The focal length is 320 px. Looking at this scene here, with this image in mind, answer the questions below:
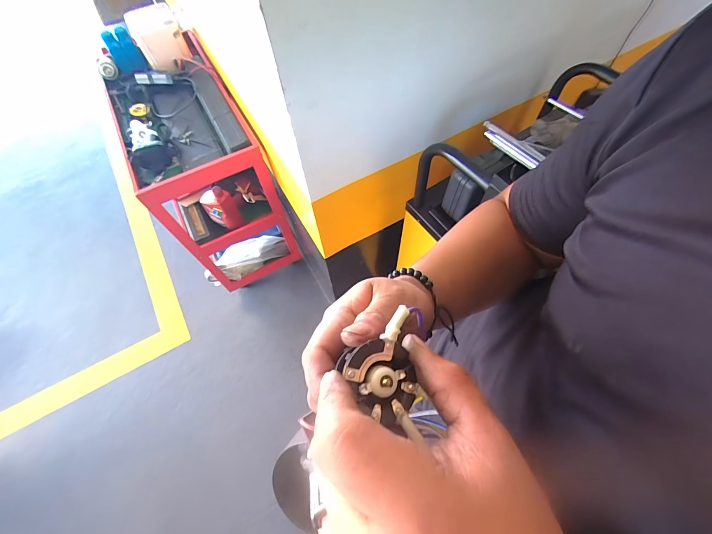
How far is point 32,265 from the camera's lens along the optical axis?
1678mm

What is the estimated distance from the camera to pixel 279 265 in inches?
55.76

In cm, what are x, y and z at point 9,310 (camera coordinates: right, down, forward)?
(-162.1, 20.1, 151.7)

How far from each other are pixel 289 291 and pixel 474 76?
3.839ft

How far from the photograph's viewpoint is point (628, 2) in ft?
2.31

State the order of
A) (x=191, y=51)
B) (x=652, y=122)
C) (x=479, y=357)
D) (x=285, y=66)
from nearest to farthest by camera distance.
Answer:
(x=652, y=122) → (x=479, y=357) → (x=285, y=66) → (x=191, y=51)

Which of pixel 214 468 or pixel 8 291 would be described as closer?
pixel 214 468

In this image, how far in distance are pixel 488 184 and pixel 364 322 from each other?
0.42 metres

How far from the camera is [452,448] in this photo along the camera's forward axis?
0.13 meters

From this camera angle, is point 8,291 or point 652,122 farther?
point 8,291

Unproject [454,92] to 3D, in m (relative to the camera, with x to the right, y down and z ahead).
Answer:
(0.197, -0.350, 0.650)

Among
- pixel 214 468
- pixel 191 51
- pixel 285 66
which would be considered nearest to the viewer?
pixel 285 66

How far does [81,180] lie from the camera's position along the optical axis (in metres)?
1.90

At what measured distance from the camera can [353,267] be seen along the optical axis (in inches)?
43.22

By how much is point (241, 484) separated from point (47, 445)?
756mm

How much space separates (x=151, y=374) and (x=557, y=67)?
1.69 meters

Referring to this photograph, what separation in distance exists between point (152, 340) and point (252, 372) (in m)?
0.46

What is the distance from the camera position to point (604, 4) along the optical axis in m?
0.67

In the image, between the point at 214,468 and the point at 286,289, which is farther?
the point at 286,289

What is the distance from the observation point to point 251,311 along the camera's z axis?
4.896ft

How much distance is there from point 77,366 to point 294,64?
159.8 cm

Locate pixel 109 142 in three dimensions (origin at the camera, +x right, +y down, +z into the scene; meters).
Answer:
(-1.393, -0.704, 1.832)

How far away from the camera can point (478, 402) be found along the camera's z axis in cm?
14.6
